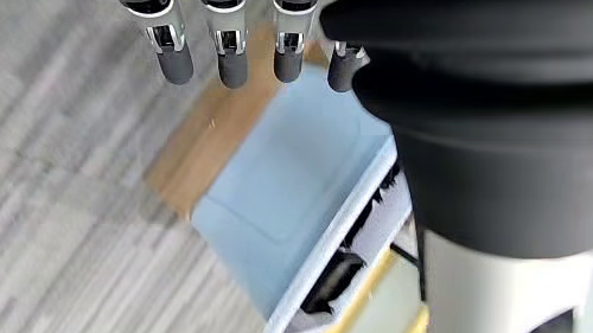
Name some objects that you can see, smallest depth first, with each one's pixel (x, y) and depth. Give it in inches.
1. light blue plastic bin: [280, 191]; 24.6 in
2. brown cardboard box: [222, 117]; 28.3 in

